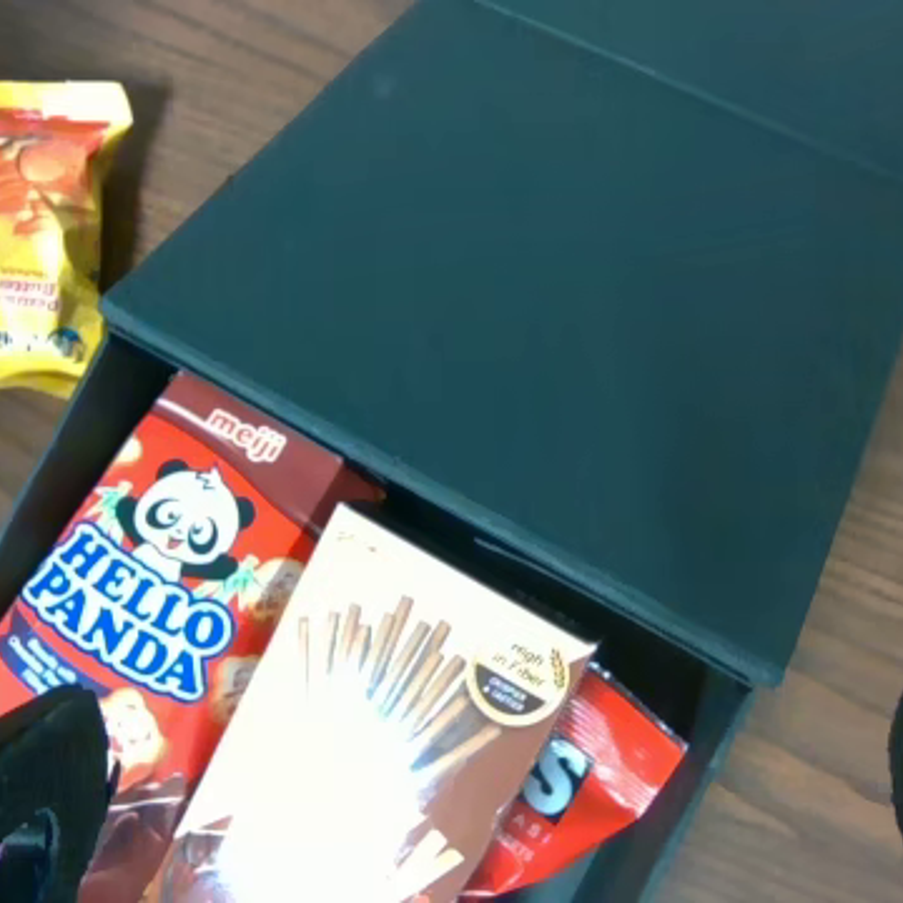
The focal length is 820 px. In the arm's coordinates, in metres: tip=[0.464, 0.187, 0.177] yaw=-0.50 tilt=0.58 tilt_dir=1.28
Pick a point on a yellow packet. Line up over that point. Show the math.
Yellow packet: pixel (33, 134)
Spot straight below the gripper: (546, 647)
Error right in the picture ≈ -0.186 m
Error up in the picture ≈ 0.172 m
Picture right, in the arm's axes = (cos(yaw), sin(yaw)) = (cos(-0.50), sin(-0.50)) = (0.878, -0.479)
Picture up, in the arm's axes = (-sin(yaw), cos(yaw)) = (0.479, 0.878)
Move = error right × picture right + error up × picture up = -0.186 × (0.878, -0.479) + 0.172 × (0.479, 0.878) = (-0.081, 0.240) m
Target = tip + move = (0.464, 0.187) + (-0.081, 0.240) = (0.383, 0.427) m
Distance to move = √((-0.081)² + 0.240²) = 0.253 m
Lined up before the move (within 0.02 m)? 0.253 ≥ 0.02, so no
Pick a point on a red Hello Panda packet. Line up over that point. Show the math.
Red Hello Panda packet: pixel (139, 618)
Spot straight below the gripper: (546, 647)
Error right in the picture ≈ -0.109 m
Error up in the picture ≈ 0.005 m
Picture right, in the arm's axes = (cos(yaw), sin(yaw)) = (cos(-0.50), sin(-0.50)) = (0.878, -0.479)
Picture up, in the arm's axes = (-sin(yaw), cos(yaw)) = (0.479, 0.878)
Move = error right × picture right + error up × picture up = -0.109 × (0.878, -0.479) + 0.005 × (0.479, 0.878) = (-0.093, 0.057) m
Target = tip + move = (0.464, 0.187) + (-0.093, 0.057) = (0.371, 0.244) m
Distance to move = √((-0.093)² + 0.057²) = 0.109 m
Lined up before the move (within 0.02 m)? 0.109 ≥ 0.02, so no
